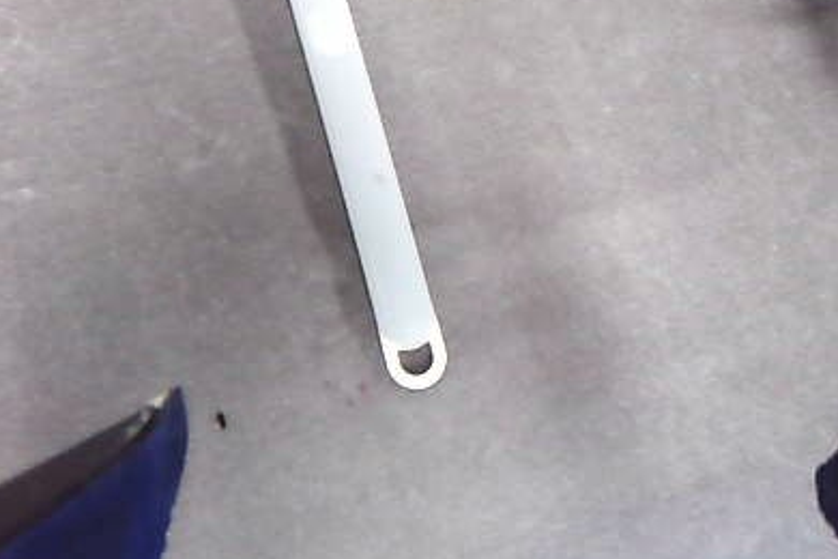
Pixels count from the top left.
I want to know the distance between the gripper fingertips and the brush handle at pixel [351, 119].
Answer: 8.1 inches.
